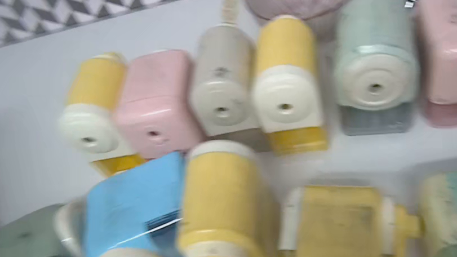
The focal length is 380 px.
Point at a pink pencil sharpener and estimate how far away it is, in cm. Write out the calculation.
Location: (155, 122)
Edges: (114, 112), (186, 99)
Apparent span = sqrt((186 - 114)^2 + (112 - 99)^2) = 73 px
Actual span ≈ 5.5 cm
Distance = focal length * actual span / apparent span = 380 * 5.5 / 73 = 28.6 cm
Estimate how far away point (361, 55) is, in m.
0.248
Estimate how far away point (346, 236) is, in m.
0.226
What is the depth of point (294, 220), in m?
0.241
